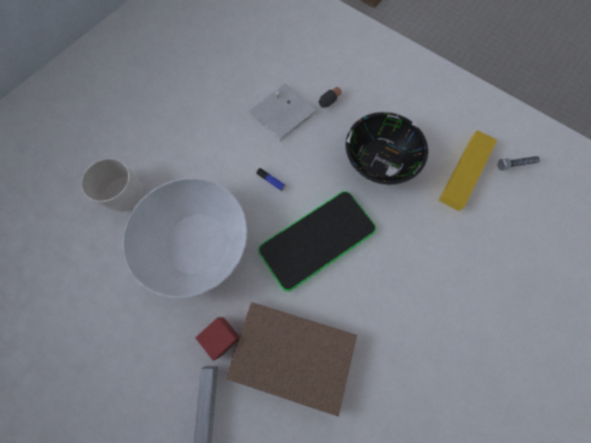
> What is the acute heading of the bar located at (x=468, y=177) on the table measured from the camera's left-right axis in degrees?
58
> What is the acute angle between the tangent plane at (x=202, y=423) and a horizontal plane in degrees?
1
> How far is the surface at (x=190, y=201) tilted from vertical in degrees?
44
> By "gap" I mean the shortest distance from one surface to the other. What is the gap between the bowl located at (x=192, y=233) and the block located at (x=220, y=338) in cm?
3
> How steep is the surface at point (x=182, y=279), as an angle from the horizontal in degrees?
42
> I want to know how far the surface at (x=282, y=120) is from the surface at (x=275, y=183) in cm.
10
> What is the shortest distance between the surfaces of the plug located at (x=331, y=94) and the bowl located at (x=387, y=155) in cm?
6
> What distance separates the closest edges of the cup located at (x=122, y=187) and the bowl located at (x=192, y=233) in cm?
3
